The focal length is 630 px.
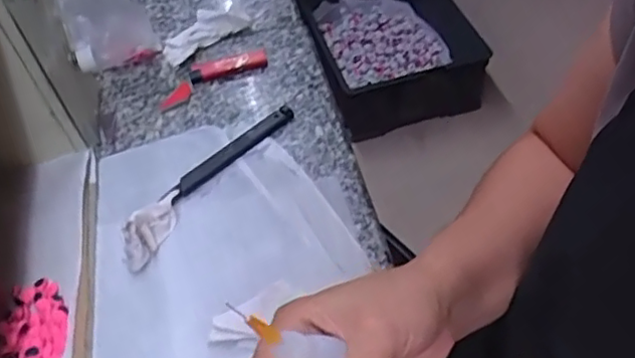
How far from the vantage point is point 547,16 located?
6.460 feet

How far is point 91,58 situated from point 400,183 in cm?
126.2

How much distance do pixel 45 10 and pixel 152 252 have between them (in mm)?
228

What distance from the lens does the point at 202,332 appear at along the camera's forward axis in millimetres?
439

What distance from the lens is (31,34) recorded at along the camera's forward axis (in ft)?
1.745

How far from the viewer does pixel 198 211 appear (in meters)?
0.520

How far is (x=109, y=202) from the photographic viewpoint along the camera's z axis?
0.524 meters

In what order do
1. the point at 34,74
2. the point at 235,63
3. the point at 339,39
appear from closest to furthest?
the point at 34,74, the point at 235,63, the point at 339,39

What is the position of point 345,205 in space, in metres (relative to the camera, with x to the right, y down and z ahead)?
(0.023, 0.022, 0.519)

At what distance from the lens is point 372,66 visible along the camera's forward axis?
211.7 centimetres

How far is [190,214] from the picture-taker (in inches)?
20.39

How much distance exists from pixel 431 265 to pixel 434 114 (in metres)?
1.589

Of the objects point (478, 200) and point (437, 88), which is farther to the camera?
point (437, 88)

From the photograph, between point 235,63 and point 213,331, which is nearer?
point 213,331

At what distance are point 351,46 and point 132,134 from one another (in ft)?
5.858

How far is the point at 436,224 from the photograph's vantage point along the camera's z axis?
1.756 m

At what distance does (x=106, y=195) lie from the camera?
1.732 ft

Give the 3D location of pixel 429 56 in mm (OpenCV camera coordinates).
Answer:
(380, -414, 2132)

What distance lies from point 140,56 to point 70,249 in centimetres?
22.7

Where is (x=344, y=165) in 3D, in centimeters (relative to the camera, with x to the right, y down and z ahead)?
(2.3, -1.2, 55.0)

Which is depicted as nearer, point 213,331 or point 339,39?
point 213,331

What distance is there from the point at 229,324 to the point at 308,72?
1.006ft

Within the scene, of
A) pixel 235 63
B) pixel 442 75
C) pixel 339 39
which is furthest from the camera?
pixel 339 39
